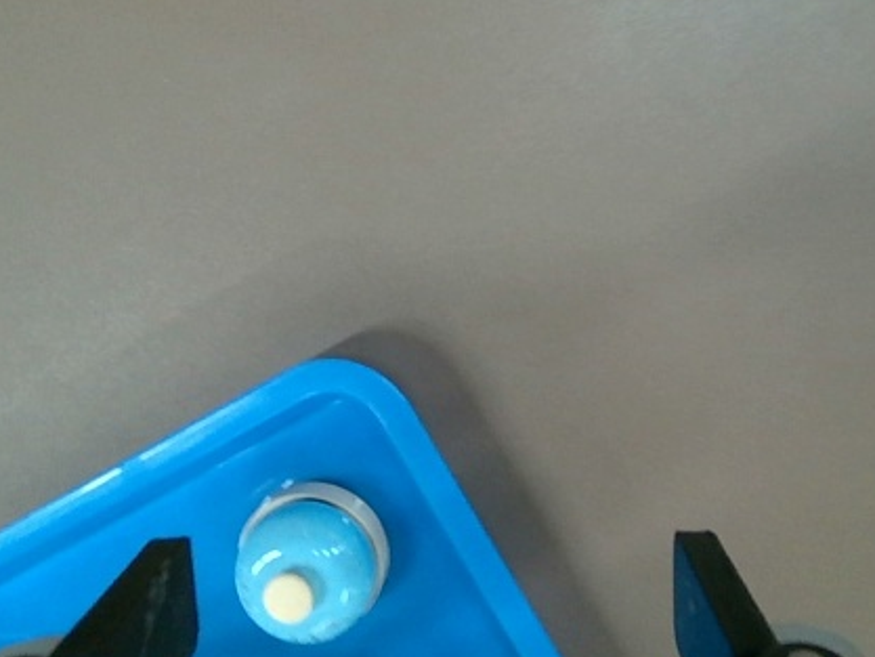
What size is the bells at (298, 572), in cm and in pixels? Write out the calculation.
True size ≈ 6.3 cm
Edges: (252, 619), (366, 505)
Size in pixels = sqrt((366 - 252)^2 + (619 - 505)^2) = 161 px
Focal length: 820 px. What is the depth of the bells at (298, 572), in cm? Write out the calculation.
Distance from the camera = focal length * true size / size in pixels = 820 * 6.3 / 161 = 32.1 cm
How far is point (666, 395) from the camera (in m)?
0.34
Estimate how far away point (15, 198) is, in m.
0.35
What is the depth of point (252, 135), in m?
0.34
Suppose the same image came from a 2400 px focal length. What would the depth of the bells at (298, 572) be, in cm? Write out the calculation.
Distance from the camera = focal length * true size / size in pixels = 2400 * 6.3 / 161 = 93.9 cm
